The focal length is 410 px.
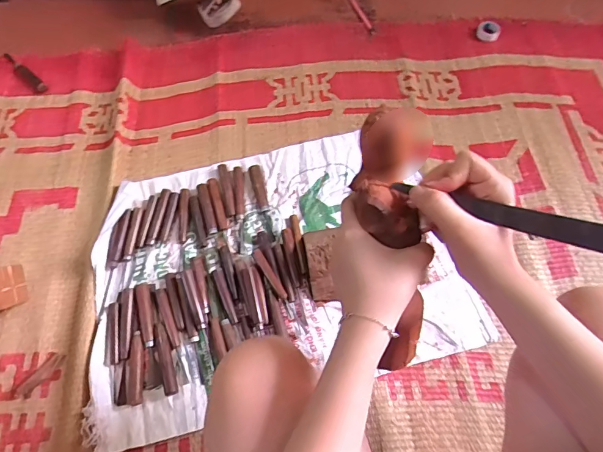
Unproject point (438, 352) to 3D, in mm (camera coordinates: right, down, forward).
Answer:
(231, 213, 685)

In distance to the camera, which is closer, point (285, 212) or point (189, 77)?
point (285, 212)

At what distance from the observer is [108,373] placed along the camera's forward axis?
0.677m

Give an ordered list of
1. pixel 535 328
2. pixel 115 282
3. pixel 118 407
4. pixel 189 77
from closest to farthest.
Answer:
pixel 535 328, pixel 118 407, pixel 115 282, pixel 189 77

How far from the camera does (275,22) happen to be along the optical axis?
983 mm

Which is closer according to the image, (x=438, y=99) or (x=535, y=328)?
(x=535, y=328)

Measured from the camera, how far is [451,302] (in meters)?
0.694

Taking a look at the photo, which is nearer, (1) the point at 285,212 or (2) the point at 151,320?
(2) the point at 151,320

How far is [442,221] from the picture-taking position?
30.7cm

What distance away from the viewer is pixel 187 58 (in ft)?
3.166

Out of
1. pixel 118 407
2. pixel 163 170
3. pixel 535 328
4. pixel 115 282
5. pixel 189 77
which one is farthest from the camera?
pixel 189 77

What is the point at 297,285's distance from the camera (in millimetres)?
725

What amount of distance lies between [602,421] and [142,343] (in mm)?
633

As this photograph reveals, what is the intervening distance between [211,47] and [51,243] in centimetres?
56.5

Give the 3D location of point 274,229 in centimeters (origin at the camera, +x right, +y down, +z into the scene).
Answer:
(-5.1, 0.8, 77.3)

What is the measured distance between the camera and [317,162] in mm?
827

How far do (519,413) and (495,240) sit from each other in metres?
0.219

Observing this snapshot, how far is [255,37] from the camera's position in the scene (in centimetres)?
97.5

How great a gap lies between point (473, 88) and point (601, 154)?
0.931 feet

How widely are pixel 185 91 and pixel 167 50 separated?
135mm

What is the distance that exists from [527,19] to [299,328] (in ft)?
2.754

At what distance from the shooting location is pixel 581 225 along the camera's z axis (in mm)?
287

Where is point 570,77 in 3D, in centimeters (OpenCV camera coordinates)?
(56.7, -31.2, 85.6)
